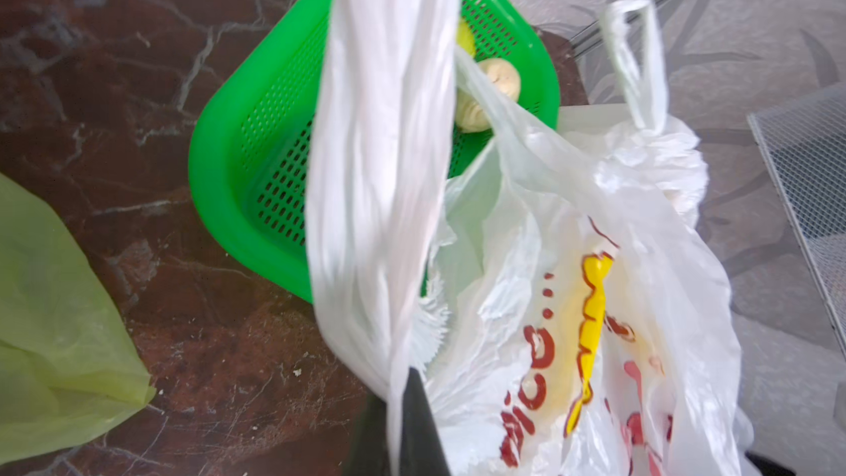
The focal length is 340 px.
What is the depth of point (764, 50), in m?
0.529
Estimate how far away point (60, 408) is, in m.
0.154
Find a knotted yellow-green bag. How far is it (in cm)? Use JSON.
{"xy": [31, 373], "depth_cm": 15.8}
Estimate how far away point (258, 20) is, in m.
0.326
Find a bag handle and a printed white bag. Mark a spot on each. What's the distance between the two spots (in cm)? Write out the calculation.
Bag handle: at (644, 87), depth ≈ 27.8 cm
Printed white bag: at (630, 132), depth ≈ 30.0 cm
Gap across the image ≈ 3.2 cm
Depth gap = 30.0 − 27.8 = 2.2 cm
Straight-line distance = √(gap across the image² + depth gap²) = √(3.2² + 2.2²) = 3.9 cm
